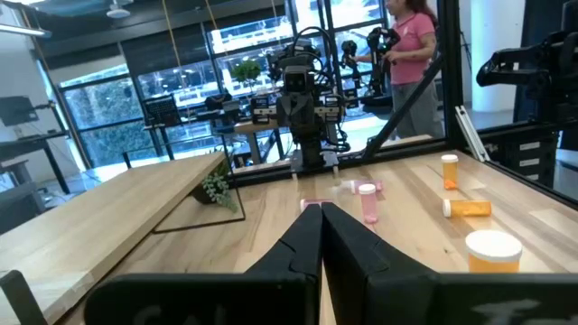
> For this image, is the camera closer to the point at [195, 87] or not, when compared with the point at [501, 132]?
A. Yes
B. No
B.
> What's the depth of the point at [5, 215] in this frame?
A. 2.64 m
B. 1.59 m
A.
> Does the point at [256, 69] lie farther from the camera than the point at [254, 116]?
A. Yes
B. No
A.
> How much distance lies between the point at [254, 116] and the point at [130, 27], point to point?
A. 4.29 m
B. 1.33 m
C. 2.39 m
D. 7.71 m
A.
